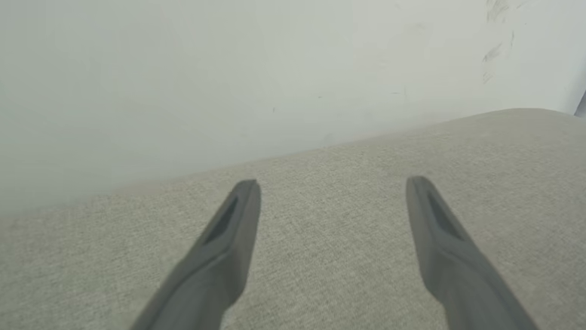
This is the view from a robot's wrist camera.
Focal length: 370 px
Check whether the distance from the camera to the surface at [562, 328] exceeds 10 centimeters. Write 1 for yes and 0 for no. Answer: 1
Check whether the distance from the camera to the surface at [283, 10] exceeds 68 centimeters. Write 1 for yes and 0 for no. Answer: 0
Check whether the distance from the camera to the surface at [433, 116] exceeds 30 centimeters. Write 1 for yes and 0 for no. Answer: 1
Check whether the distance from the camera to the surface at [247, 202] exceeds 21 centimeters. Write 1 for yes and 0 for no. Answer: 0
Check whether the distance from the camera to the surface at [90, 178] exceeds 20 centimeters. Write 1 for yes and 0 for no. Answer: 1
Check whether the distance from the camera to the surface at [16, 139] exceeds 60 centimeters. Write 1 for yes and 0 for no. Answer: 0
